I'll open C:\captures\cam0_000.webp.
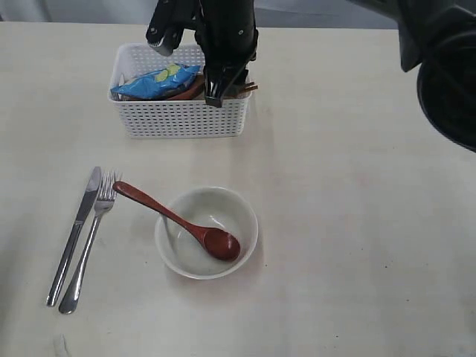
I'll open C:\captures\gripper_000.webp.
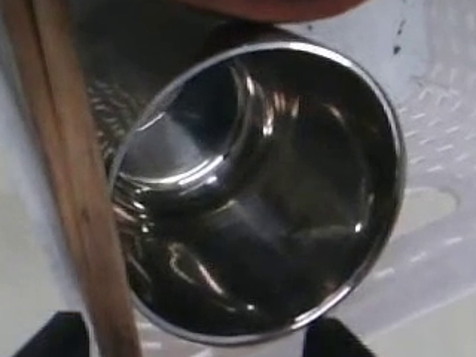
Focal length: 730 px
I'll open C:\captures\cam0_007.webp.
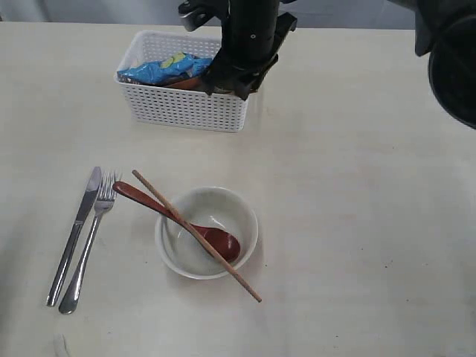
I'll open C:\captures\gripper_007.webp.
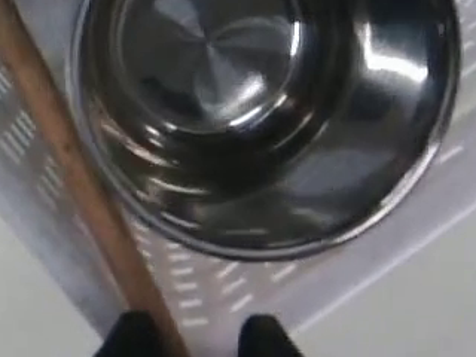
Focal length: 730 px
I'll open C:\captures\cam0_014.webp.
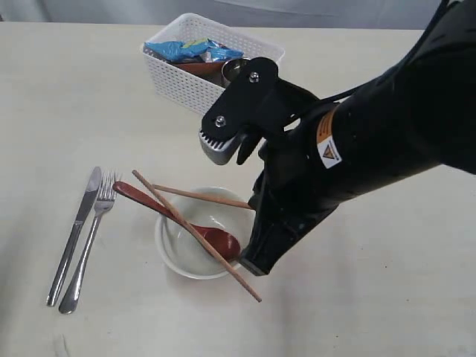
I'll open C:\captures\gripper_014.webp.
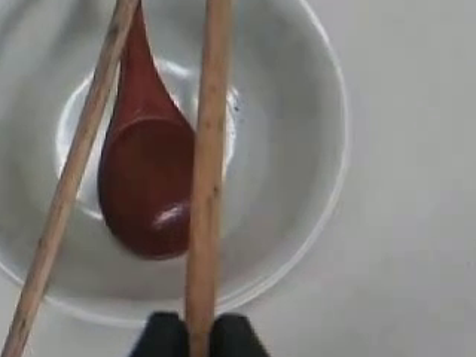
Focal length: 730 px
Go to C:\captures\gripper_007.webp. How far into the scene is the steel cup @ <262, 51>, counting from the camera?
6.6in.
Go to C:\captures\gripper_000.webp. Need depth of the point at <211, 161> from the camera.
8.3in.
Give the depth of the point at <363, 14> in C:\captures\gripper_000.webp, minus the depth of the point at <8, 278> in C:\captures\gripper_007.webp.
1.3in.
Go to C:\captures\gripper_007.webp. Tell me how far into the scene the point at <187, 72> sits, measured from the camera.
6.6in.
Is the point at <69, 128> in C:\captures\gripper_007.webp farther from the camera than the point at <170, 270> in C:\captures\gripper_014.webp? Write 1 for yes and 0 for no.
0
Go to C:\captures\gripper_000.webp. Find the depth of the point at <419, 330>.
11.3in.
